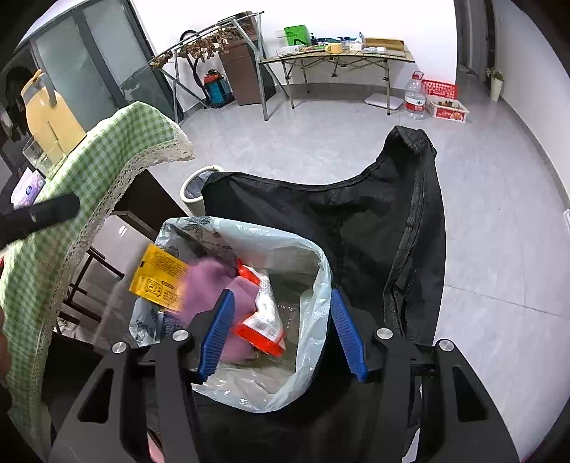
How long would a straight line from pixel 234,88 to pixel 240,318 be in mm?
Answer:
That's roughly 2328 mm.
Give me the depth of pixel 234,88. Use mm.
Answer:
Looks like 1852 mm.
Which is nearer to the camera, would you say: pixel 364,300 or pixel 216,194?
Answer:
That would be pixel 364,300.
